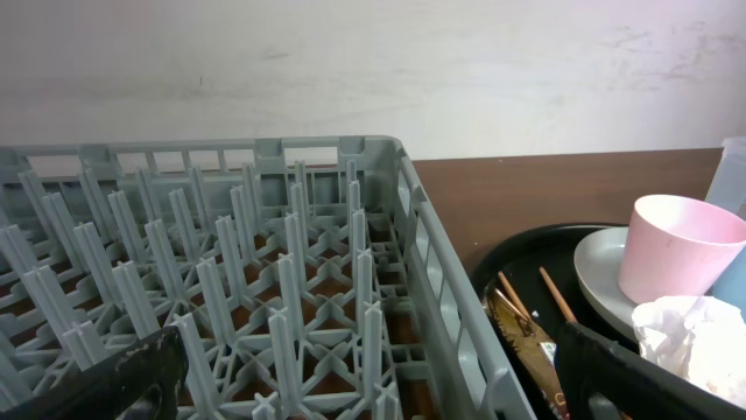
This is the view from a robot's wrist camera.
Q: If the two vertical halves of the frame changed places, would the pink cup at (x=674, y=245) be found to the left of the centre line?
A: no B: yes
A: B: yes
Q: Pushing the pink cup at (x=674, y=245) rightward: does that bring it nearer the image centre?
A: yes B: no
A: B: no
